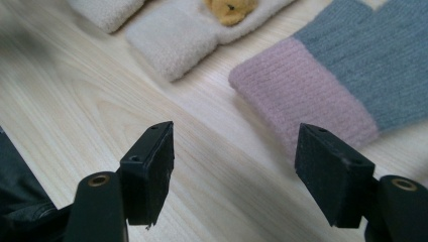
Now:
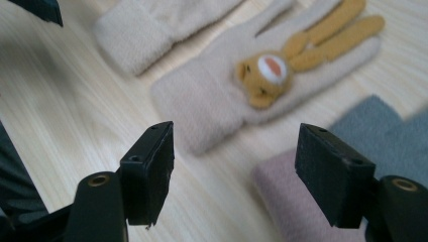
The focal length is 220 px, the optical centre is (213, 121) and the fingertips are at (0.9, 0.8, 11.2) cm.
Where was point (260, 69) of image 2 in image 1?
out of view
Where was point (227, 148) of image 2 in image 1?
[205, 72]
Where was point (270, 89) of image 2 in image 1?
[236, 3]
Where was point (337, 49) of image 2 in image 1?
out of view
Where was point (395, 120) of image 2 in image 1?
[364, 9]
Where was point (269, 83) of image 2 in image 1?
out of view
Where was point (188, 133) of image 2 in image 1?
[163, 56]
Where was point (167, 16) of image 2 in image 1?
out of view
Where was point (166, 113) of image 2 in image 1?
[139, 45]
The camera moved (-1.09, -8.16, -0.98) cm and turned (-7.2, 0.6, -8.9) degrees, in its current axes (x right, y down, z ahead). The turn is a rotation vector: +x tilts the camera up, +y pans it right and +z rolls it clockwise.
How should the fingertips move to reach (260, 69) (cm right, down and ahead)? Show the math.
Same point in image 1: out of view, so can't triangulate
Estimated depth ≈ 16.0 cm
Right of the camera = (x − centre x) × depth / focal length = (260 − 213) × 16.0 / 220 = 3.4 cm
Down from the camera = (y − centre y) × depth / focal length = (69 − 121) × 16.0 / 220 = -3.8 cm
From the fingertips = (right, down, depth) − fingertips = (3.4, -3.8, 16.0) − (0.9, 0.8, 11.2) = (2.5, -4.6, 4.8) cm
Between the fingers? no
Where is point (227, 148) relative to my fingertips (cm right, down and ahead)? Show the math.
Same point in image 1: (205, 72)
Lens distortion: small
Corrected for the turn = (205, 72) rotated by (7.2, -0.6, 8.9) degrees = (213, 41)
Disparity in y = 41 − 148 = -107 px
Pixels from centre = 41 − 121 = -80 px
Depth = (focal length × move down − pixels from centre × move ahead) / disparity = (220 × (-8.16) − (-80) × (-0.98)) / (-107) = (-1795.2 − 78.4) / (-107) = -1873.6 / (-107) = 17.5 cm
Right of the camera = (x − centre x) × depth / focal length = (227 − 213) × 17.5 / 220 = 1.1 cm
Down from the camera = (y − centre y) × depth / focal length = (148 − 121) × 17.5 / 220 = 2.1 cm
From the fingertips = (right, down, depth) − fingertips = (1.1, 2.1, 17.5) − (0.9, 0.8, 11.2) = (0.2, 1.3, 6.3) cm
Between the fingers? no
